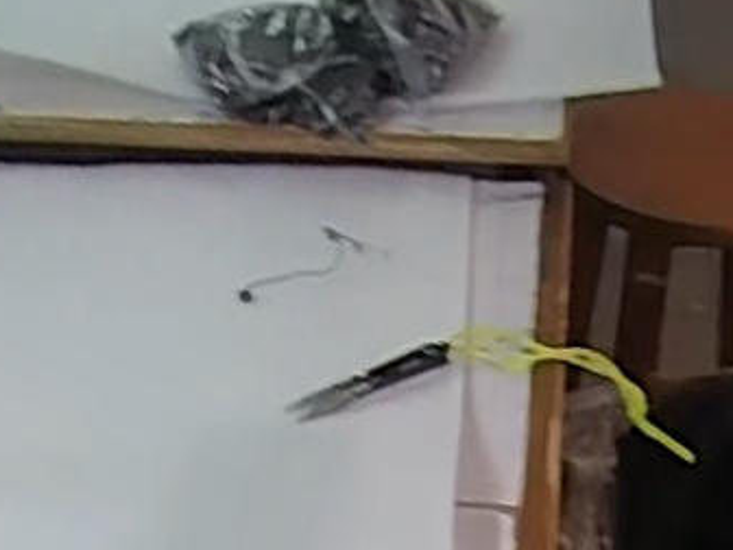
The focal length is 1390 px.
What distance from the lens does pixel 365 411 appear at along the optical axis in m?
0.720

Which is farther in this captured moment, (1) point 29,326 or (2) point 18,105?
(2) point 18,105

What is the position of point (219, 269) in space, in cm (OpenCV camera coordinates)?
(-8.9, -0.3, 83.6)

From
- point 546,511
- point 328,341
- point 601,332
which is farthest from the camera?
point 601,332

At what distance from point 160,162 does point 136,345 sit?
181 mm

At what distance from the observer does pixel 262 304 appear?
0.821m

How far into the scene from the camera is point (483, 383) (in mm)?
755

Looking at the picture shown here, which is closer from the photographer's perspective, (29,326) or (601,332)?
(29,326)

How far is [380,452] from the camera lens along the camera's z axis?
2.284ft

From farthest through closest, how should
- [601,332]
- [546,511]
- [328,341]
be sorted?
[601,332]
[328,341]
[546,511]

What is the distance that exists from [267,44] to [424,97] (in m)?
0.121

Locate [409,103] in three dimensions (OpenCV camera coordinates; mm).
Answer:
(29, -116, 939)

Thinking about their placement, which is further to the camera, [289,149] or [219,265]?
[289,149]

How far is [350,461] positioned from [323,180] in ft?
0.910

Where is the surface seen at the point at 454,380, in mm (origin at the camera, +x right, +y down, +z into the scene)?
(47, 57, 748)

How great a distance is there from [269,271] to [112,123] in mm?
192

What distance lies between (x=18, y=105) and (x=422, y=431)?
42.7cm

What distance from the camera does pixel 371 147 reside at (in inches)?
37.03

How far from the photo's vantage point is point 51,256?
2.857ft

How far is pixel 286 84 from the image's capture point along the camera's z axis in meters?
0.911

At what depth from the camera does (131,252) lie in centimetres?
87.1

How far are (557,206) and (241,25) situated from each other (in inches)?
9.68

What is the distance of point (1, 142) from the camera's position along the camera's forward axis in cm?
95.4
